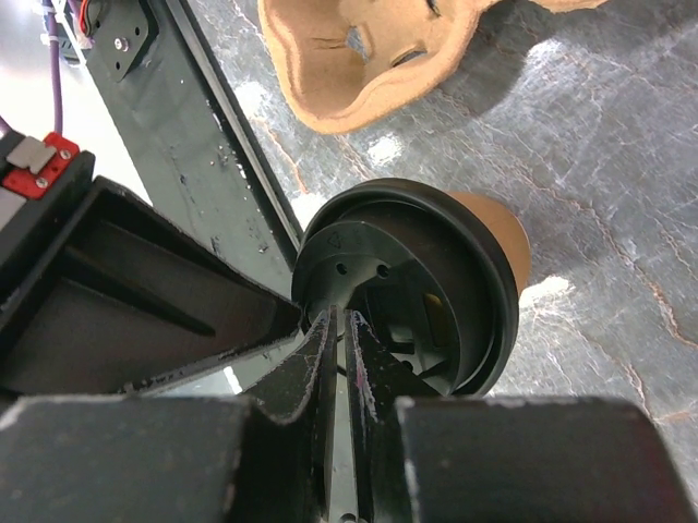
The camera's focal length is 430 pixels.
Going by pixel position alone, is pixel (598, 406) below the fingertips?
yes
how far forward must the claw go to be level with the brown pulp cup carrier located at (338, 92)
132 millimeters
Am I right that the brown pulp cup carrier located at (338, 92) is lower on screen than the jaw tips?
no
